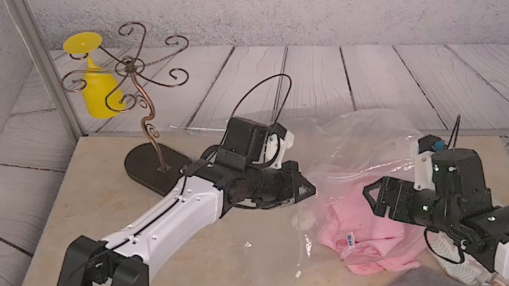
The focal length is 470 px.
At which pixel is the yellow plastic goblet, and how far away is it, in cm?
(101, 89), 98.1 cm
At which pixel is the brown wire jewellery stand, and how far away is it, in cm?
(131, 66), 92.0 cm
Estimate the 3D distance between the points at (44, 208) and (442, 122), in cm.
100.8
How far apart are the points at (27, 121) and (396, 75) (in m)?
0.849
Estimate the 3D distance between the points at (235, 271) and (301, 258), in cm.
20.8
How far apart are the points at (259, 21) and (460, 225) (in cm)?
63.4
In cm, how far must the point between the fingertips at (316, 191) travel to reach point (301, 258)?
12.8
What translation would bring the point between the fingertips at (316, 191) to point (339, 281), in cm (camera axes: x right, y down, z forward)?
5.4, 18.8, 8.8
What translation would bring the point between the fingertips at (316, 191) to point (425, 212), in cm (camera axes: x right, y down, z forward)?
15.3, 2.5, -15.8
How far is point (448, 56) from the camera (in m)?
1.104
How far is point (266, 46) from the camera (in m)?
1.088
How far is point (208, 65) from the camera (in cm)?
112.5
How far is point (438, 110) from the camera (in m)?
1.228
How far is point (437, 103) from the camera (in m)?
1.213
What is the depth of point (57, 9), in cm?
100.8
